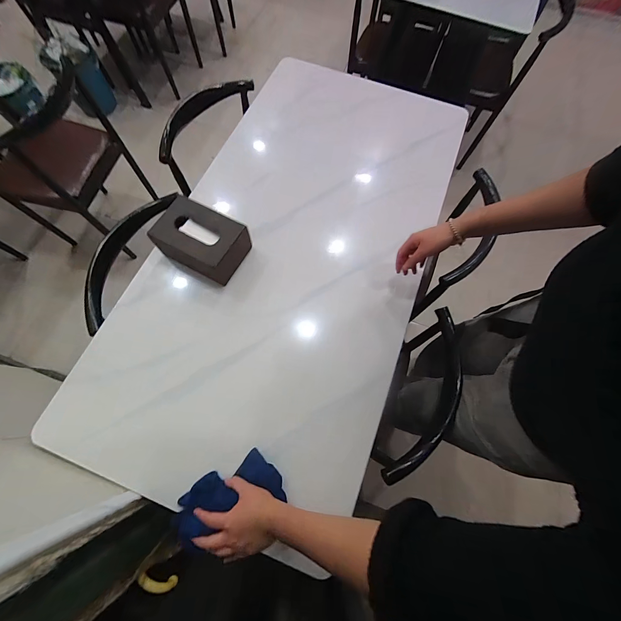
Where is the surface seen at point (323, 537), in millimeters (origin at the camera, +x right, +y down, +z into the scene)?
(18, 298, 381)

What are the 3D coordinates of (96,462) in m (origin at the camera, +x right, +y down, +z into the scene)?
(-0.378, 0.268, 0.514)

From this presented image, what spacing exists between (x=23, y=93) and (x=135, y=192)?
62.6cm

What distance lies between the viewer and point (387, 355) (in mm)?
591

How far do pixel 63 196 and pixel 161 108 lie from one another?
941 mm

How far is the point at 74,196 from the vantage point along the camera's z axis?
1.04 m

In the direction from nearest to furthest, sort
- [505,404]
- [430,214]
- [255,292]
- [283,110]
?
[505,404] → [255,292] → [430,214] → [283,110]

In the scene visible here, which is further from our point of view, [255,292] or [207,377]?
[255,292]

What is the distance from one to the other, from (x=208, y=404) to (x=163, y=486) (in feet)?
0.48

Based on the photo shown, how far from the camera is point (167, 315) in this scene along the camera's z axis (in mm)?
609

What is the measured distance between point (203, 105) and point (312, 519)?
111.8cm

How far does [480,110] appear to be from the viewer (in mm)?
1340

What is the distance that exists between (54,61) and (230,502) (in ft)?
6.99

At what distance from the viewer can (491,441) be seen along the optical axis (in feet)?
1.71

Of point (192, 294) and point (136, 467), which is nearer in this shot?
point (136, 467)

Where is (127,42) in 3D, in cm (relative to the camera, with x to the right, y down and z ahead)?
(-95.9, -141.0, 152.9)

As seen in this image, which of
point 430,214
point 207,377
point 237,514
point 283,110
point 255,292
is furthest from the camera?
point 283,110

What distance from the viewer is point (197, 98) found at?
897 mm

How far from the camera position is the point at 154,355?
0.58m

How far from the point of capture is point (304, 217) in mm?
712

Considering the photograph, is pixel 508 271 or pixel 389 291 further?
pixel 508 271

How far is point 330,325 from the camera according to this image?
0.62 m

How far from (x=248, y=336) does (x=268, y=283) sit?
13.0cm
